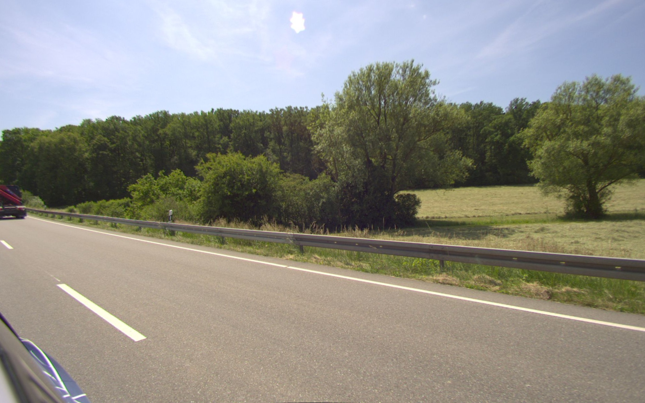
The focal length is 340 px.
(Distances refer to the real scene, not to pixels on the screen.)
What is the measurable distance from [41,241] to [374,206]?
22113mm

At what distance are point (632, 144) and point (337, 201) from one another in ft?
86.8

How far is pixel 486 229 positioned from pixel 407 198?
7.51 meters

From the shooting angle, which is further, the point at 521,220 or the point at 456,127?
the point at 521,220

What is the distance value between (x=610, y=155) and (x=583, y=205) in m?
4.58

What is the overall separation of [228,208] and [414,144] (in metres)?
15.8

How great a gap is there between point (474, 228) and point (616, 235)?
8.21 m

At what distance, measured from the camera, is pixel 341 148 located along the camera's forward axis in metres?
27.1

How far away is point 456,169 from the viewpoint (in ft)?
98.0

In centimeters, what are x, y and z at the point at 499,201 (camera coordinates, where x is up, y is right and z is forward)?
(-14, 3154, 5819)

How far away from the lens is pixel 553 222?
28.1m

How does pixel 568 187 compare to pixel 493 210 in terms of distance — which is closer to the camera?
pixel 568 187

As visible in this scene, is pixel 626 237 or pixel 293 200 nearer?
pixel 626 237

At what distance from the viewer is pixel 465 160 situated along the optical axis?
28792mm

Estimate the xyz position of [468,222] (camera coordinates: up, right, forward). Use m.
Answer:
(-1.91, 13.40, 29.68)

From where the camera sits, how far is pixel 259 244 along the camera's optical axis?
41.9 ft

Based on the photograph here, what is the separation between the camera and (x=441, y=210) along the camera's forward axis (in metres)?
44.3

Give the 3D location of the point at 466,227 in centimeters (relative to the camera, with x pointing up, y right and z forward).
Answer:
(-213, 1190, 2685)

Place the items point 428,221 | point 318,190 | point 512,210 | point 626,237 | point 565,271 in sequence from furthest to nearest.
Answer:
1. point 512,210
2. point 428,221
3. point 318,190
4. point 626,237
5. point 565,271

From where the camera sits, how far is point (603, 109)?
89.4 ft

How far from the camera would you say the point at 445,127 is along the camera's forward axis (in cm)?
2743

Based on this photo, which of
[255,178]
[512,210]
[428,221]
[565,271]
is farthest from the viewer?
[512,210]

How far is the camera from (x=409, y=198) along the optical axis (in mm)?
30229
